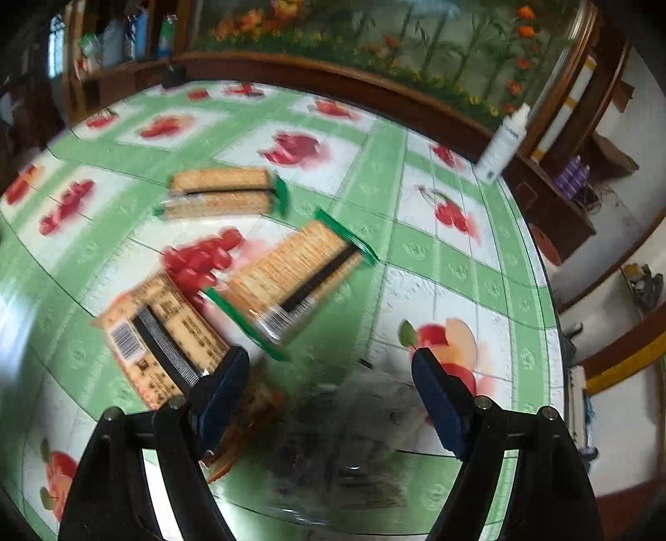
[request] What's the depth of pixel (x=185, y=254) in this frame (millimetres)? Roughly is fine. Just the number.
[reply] 164
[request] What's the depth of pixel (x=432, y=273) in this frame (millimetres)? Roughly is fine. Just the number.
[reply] 211
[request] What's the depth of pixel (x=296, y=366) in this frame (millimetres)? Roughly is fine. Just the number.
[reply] 143
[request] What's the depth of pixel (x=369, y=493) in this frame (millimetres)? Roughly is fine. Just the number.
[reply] 107
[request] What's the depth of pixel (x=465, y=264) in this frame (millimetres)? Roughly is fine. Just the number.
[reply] 230
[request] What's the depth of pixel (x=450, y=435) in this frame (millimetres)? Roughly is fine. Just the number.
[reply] 63
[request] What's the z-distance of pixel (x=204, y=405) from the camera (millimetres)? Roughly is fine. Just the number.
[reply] 71
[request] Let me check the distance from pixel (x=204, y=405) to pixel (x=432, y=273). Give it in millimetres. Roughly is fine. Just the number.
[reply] 197
